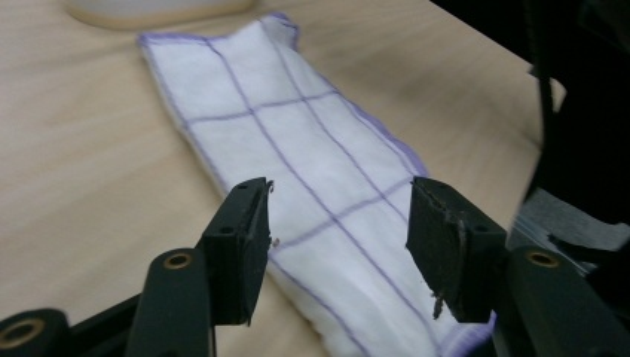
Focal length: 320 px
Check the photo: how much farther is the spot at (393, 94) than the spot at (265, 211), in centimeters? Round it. 21 cm.
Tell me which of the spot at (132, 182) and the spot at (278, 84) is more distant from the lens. The spot at (278, 84).
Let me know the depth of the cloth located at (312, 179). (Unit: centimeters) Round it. 21 cm.
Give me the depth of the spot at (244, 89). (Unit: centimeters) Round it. 24 cm.
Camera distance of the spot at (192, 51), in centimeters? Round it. 24 cm.
